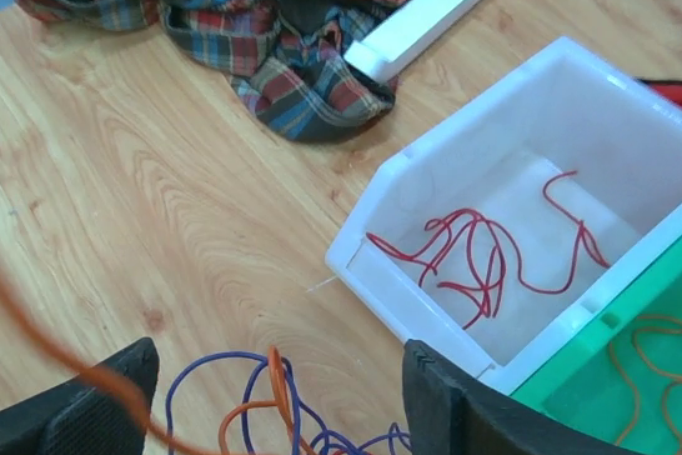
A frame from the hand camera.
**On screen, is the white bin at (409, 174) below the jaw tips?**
no

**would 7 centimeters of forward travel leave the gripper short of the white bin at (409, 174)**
yes

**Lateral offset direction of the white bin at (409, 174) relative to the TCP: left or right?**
right

